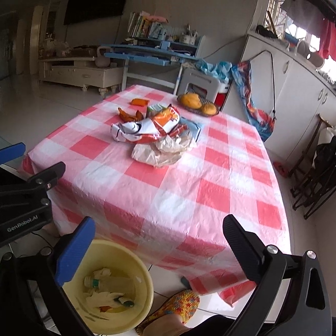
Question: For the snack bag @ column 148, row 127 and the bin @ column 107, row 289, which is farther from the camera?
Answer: That would be the bin.

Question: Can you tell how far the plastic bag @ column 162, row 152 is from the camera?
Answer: Maybe 25cm.

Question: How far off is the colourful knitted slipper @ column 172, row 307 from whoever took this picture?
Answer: Its depth is about 35cm.

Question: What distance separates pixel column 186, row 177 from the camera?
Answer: Roughly 25cm from the viewpoint.

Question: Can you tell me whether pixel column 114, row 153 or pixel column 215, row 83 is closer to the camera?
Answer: I'd say pixel column 114, row 153.

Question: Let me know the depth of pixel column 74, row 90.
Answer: Looks like 151cm.

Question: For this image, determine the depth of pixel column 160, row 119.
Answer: About 27cm.

